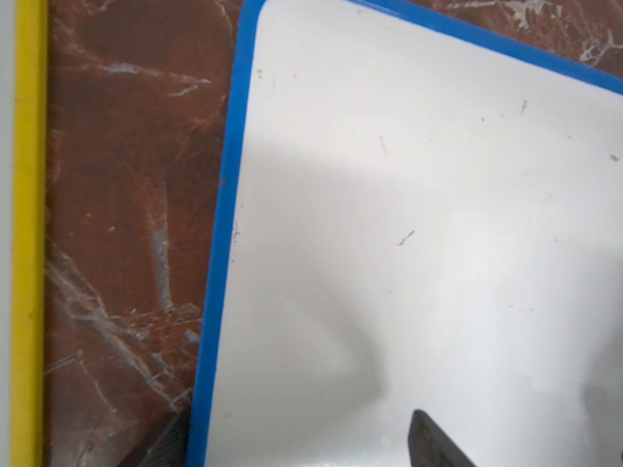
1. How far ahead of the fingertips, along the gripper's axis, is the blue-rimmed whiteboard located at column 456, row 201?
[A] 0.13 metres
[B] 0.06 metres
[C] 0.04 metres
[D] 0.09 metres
[C]
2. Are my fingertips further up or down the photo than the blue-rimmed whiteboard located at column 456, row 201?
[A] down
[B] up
[A]
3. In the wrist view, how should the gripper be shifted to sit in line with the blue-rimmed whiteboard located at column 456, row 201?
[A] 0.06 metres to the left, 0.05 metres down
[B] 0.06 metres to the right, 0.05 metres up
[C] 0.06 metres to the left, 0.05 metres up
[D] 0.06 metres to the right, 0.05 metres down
[B]
